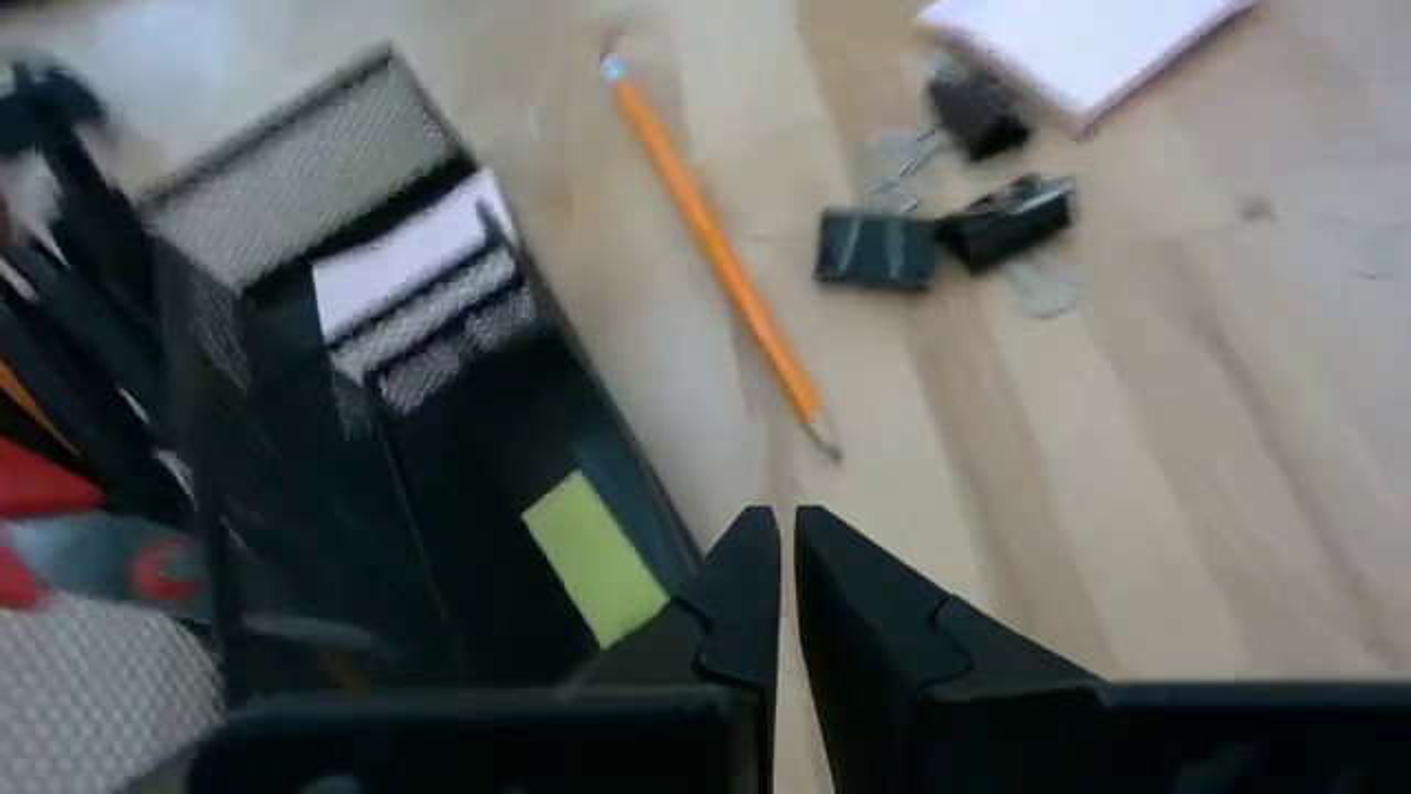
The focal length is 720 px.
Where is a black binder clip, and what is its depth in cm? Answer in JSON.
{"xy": [1021, 212], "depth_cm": 19.3}
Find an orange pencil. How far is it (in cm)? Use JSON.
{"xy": [713, 243], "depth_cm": 22.1}
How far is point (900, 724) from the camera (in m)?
0.06
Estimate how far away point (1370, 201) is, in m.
0.18
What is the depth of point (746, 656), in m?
0.06
